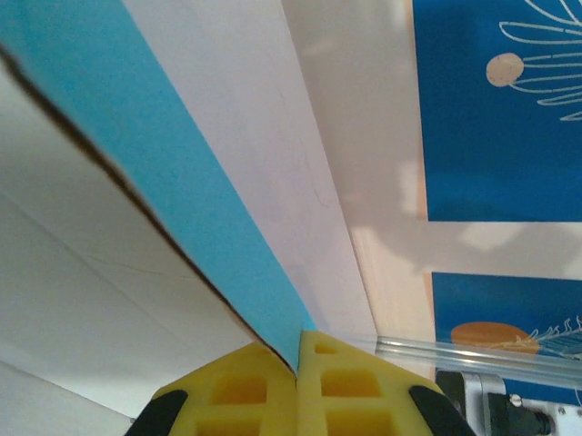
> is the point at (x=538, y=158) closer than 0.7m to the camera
Yes.
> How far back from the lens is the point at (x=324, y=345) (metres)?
0.082
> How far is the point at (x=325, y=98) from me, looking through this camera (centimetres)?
46.4
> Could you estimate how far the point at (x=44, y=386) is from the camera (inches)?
6.1
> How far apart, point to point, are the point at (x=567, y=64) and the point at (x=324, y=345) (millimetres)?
433
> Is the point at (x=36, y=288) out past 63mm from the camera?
Yes.
